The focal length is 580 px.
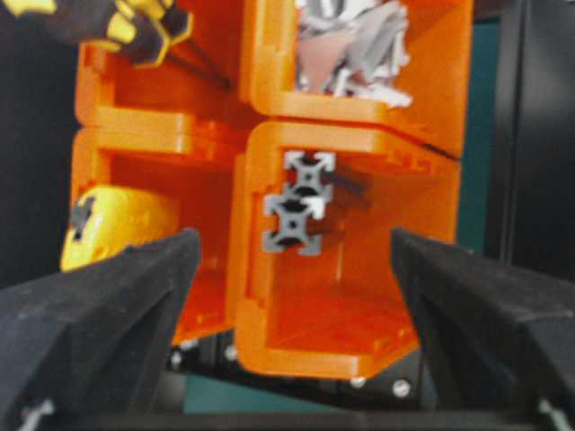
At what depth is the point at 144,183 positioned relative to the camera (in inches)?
12.73

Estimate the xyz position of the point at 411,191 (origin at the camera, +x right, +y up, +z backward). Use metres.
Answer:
(0.079, 0.020, -0.361)

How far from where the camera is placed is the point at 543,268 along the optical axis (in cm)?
33.7

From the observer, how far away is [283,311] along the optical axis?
0.993 ft

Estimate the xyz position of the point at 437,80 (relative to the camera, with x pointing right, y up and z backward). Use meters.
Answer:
(0.092, 0.086, -0.348)

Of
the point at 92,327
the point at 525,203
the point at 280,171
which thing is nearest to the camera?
the point at 92,327

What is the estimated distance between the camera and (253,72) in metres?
0.240

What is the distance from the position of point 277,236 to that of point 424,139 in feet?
0.418

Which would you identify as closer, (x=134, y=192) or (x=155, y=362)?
(x=155, y=362)

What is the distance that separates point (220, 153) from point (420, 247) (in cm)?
19.3

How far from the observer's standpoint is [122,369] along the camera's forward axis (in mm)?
119

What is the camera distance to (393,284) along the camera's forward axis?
365mm

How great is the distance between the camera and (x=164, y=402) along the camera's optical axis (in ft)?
1.386

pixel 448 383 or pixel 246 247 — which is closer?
pixel 448 383

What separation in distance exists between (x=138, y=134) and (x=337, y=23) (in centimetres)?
10.5

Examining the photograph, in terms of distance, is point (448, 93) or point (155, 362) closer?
point (155, 362)

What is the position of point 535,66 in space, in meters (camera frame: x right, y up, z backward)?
(0.148, 0.092, -0.342)

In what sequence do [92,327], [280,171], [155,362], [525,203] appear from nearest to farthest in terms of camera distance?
[92,327]
[155,362]
[280,171]
[525,203]

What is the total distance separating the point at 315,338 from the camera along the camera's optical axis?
26.1cm

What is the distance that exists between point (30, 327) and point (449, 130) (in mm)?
302

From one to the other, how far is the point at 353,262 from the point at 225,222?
100 millimetres

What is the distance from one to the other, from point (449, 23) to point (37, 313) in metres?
0.315

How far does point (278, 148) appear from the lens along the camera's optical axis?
0.773 feet
